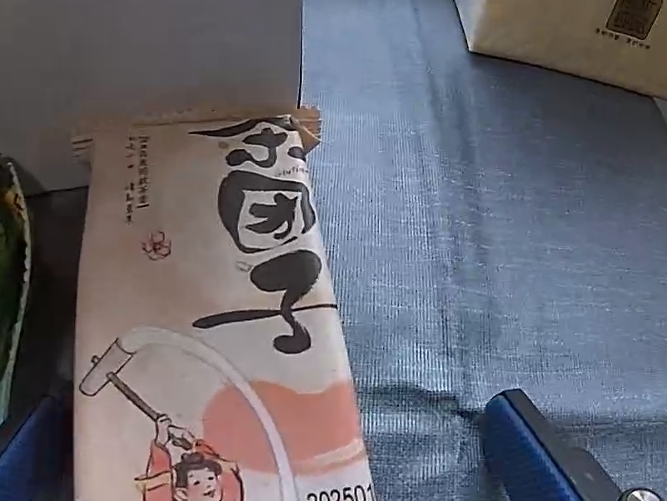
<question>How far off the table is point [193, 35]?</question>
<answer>5.1 centimetres</answer>
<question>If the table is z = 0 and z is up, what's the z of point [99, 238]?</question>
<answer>2.8 centimetres</answer>
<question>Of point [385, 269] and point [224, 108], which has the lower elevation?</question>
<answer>Point [385, 269]</answer>
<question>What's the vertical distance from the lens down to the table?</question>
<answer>12.0 centimetres</answer>
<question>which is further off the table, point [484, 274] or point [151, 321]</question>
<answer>Point [151, 321]</answer>
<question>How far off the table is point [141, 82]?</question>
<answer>3.8 centimetres</answer>
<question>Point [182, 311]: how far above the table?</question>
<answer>2.8 centimetres</answer>
